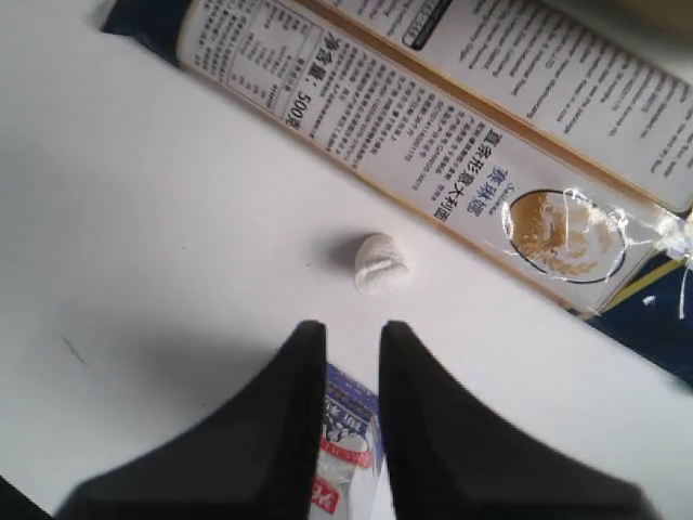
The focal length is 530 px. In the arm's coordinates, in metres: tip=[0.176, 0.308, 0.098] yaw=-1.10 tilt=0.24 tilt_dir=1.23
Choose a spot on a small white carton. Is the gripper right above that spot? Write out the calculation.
Small white carton: at (349, 439)
Spot straight below the gripper: (384, 283)
Gap right in the image ≈ -0.009 m
Gap up in the image ≈ -0.050 m
Image right, in the arm's axes = (cos(yaw), sin(yaw)) = (cos(-1.10), sin(-1.10)) = (0.454, -0.891)
Image up, in the arm's axes = (-sin(yaw), cos(yaw)) = (0.891, 0.454)
Move = gap right × image right + gap up × image up = -0.009 × (0.454, -0.891) + (-0.050) × (0.891, 0.454) = (-0.049, -0.015) m
New position = tip + move = (0.176, 0.308) + (-0.049, -0.015) = (0.127, 0.293) m
Length of the move = √((-0.049)² + (-0.015)²) = 0.051 m
Lined up (within 0.02 m)? 0.051 ≥ 0.02, so no
